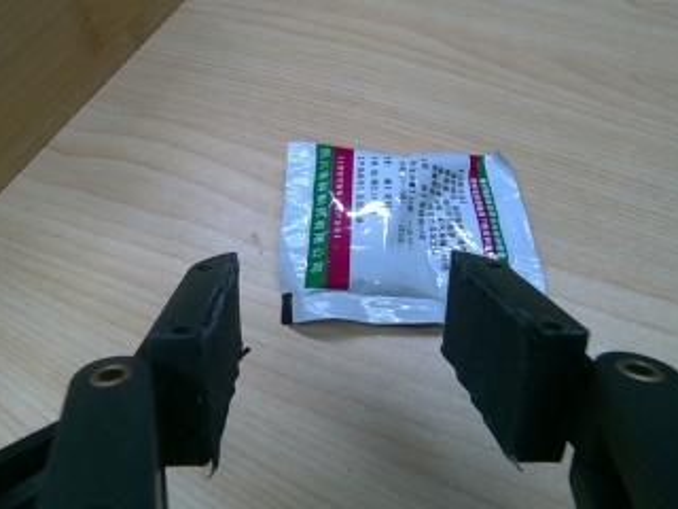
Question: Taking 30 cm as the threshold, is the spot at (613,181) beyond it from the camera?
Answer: No

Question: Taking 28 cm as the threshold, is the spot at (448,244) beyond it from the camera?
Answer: No

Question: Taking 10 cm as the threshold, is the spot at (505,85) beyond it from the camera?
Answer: Yes

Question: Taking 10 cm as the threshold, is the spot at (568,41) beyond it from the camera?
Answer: Yes

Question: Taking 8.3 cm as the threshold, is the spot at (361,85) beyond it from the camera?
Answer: Yes

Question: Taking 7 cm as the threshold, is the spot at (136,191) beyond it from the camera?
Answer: Yes

